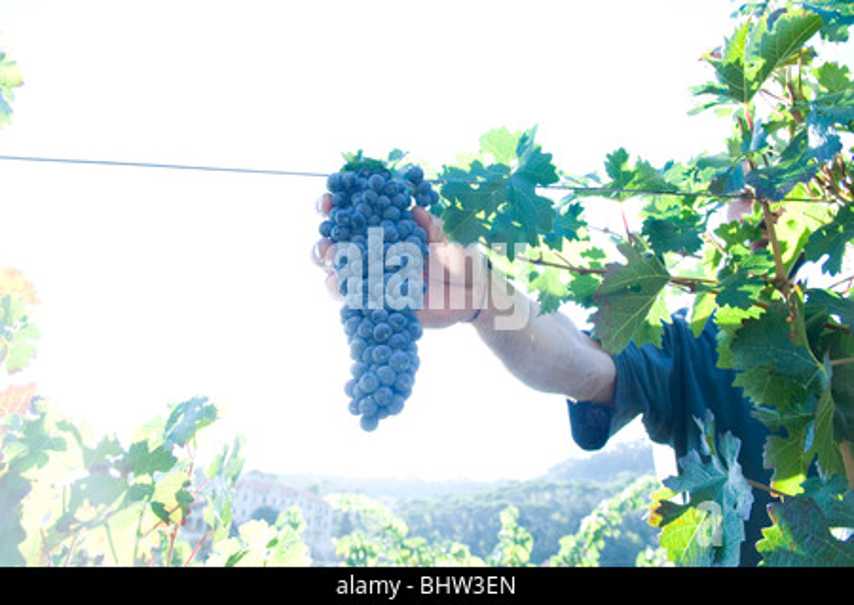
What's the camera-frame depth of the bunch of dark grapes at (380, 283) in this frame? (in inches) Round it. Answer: It's 30 in away.
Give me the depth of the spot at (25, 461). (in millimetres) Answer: The camera is 951 mm from the spot at (25, 461).
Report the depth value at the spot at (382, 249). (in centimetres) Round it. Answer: It's 77 cm away.
